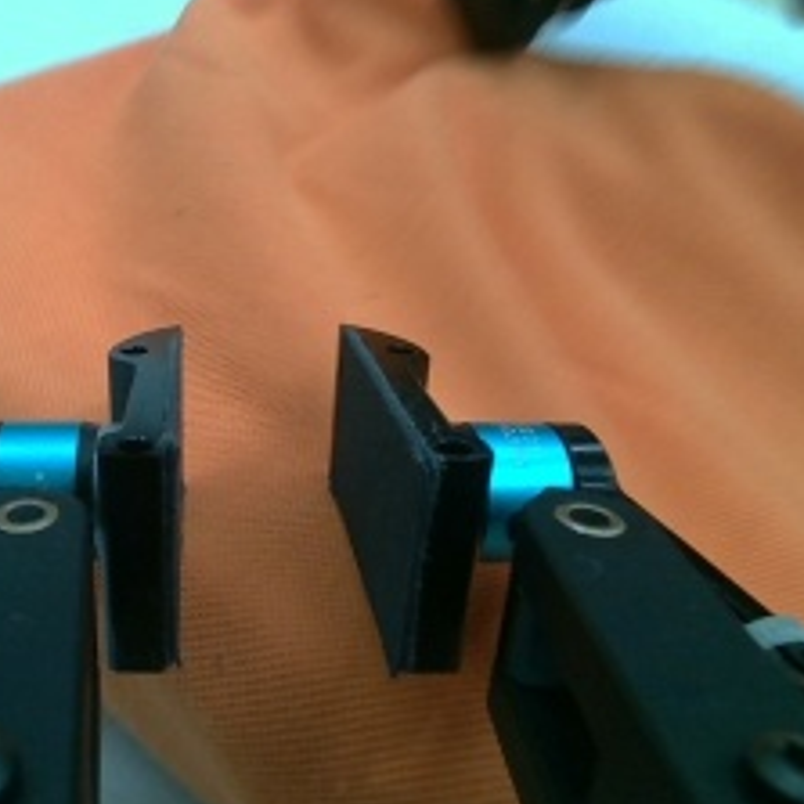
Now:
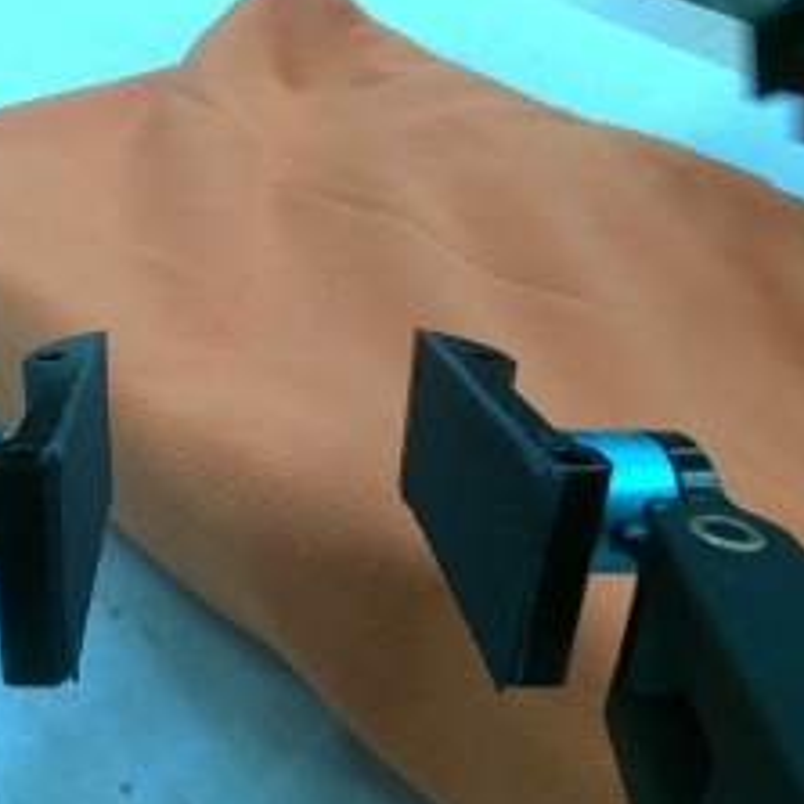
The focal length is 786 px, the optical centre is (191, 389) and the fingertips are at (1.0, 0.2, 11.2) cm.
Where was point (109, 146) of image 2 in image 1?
[90, 132]
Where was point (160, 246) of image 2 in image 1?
[155, 259]
